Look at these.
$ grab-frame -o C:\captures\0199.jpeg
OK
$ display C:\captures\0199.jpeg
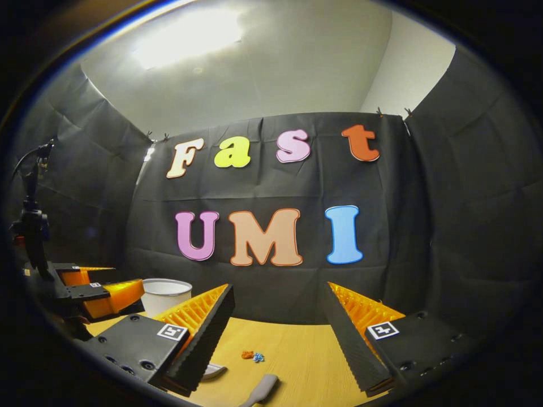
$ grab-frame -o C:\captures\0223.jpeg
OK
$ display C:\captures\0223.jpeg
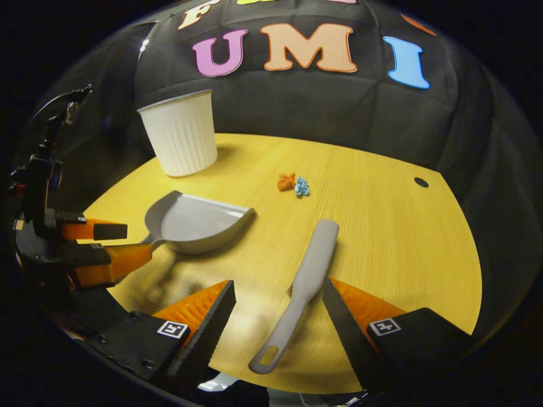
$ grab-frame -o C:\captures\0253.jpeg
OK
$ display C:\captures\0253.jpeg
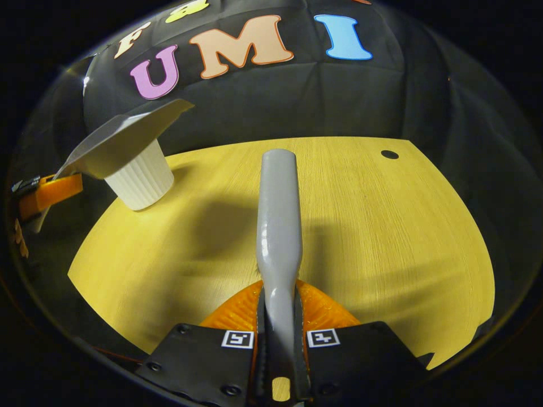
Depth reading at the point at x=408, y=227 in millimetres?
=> about 217mm
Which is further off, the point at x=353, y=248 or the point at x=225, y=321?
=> the point at x=353, y=248
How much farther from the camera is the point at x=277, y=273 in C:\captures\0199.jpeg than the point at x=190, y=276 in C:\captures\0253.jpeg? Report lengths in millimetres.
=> 591mm
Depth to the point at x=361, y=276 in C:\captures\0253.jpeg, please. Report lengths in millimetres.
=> about 180mm
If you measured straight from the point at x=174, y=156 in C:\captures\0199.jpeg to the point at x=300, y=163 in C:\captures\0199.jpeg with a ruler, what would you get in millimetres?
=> about 966mm
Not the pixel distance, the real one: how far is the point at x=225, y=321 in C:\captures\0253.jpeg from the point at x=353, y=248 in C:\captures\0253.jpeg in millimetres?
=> about 184mm
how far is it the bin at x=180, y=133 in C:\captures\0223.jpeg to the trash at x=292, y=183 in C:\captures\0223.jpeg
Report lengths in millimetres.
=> about 293mm
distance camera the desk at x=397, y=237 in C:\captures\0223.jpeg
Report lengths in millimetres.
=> about 270mm
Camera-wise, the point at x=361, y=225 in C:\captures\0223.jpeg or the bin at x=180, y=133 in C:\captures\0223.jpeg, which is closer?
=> the point at x=361, y=225 in C:\captures\0223.jpeg
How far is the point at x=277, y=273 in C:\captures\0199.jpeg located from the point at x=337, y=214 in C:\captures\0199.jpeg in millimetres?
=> about 418mm
